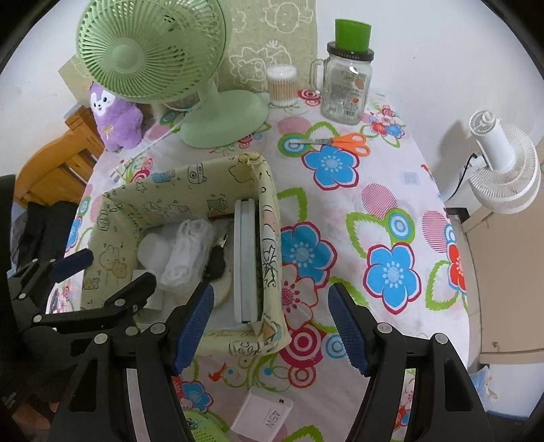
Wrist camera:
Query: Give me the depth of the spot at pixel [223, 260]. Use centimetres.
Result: About 21.9cm.
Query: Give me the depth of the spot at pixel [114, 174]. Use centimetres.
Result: About 34.4cm.
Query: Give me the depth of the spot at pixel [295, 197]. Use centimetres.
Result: About 26.7cm.
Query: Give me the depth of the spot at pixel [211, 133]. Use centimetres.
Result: About 32.1cm.
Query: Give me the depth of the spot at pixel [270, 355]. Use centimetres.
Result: About 19.5cm.
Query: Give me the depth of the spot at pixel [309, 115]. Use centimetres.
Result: About 33.4cm.
